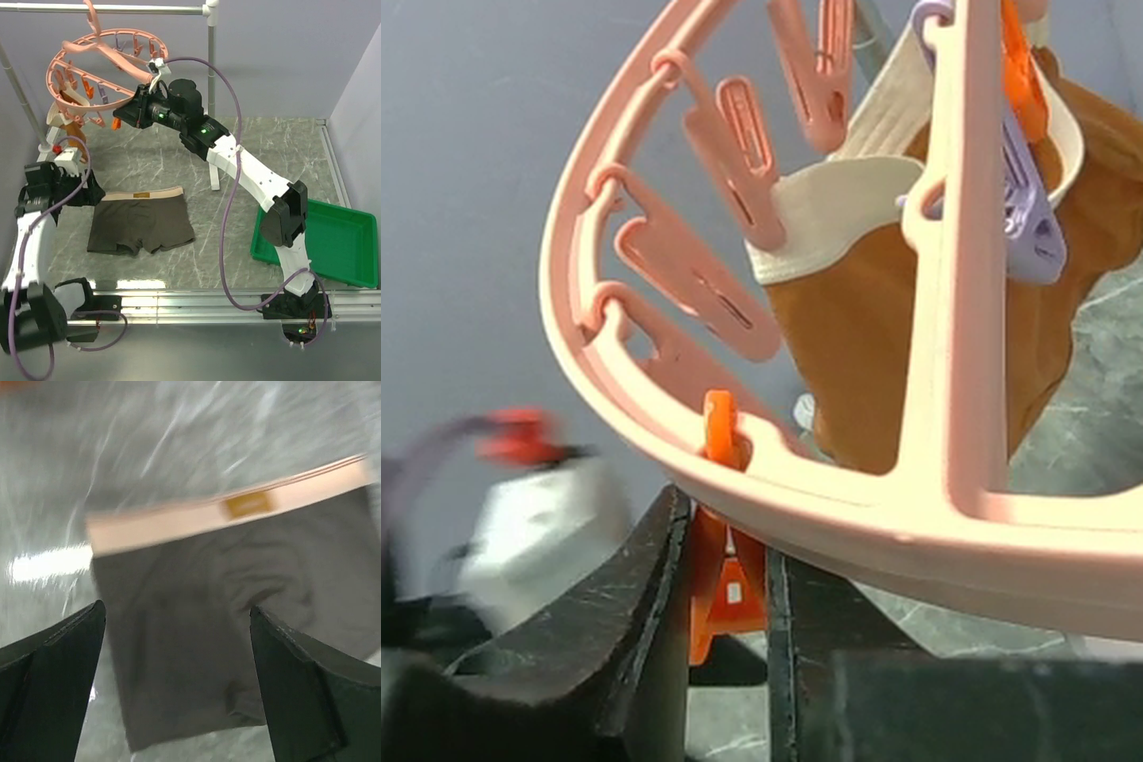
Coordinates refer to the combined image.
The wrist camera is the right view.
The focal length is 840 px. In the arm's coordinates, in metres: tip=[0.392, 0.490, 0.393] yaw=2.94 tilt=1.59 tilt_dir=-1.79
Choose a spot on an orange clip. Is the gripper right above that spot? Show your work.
Orange clip: at (730, 589)
Going straight down, the gripper lands at: (732, 509)
Error right in the picture ≈ -0.001 m
Error up in the picture ≈ -0.015 m
Picture right, in the arm's axes = (cos(yaw), sin(yaw)) = (cos(2.94), sin(2.94)) = (-0.980, 0.200)
Picture up, in the arm's axes = (-sin(yaw), cos(yaw)) = (-0.200, -0.980)
Move = error right × picture right + error up × picture up = -0.001 × (-0.980, 0.200) + (-0.015) × (-0.200, -0.980) = (0.004, 0.014) m
New position = tip + move = (0.392, 0.490) + (0.004, 0.014) = (0.396, 0.504) m
Distance to move = √(0.004² + 0.014²) = 0.015 m
Lined up (within 0.02 m)? 0.015 < 0.02, so yes
